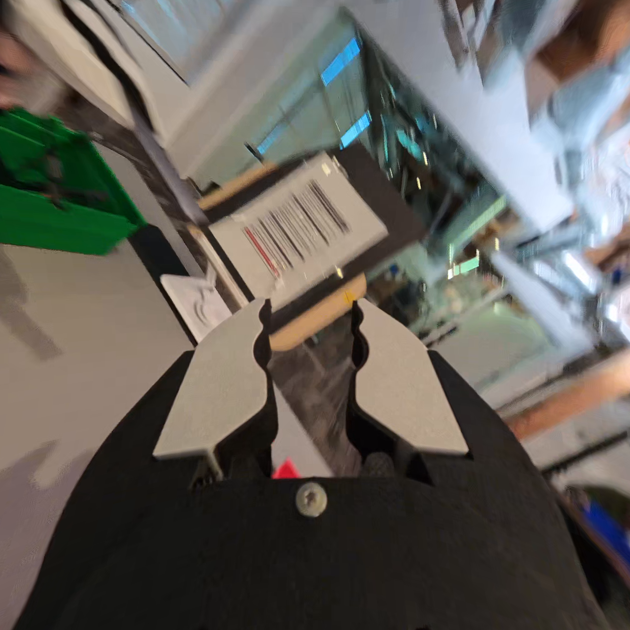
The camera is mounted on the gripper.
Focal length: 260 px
- Straight-line distance, the surface at 305,113 to the surface at 489,136?
- 2.87 m
- The surface at 610,389 is how far from the surface at 624,27?
- 2.70 m
- How much is the distance from the surface at 624,293 to the surface at 472,154?
- 1.80 m
- Is the surface at 108,364 or the surface at 624,293 the nearer one?
- the surface at 108,364
